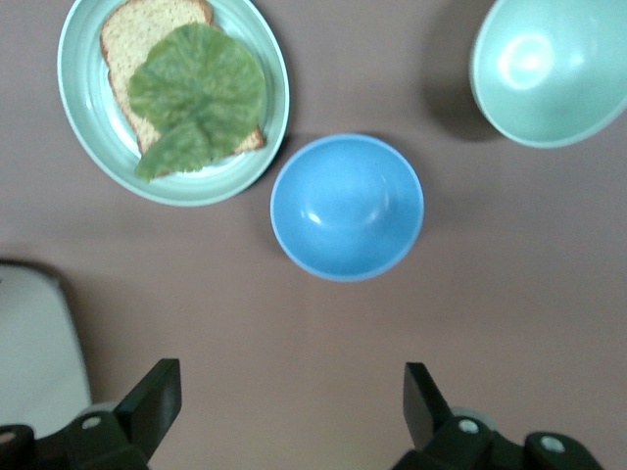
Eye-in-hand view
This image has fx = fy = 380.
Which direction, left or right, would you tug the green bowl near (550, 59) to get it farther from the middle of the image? Right
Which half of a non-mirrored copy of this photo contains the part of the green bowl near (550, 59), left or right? Right
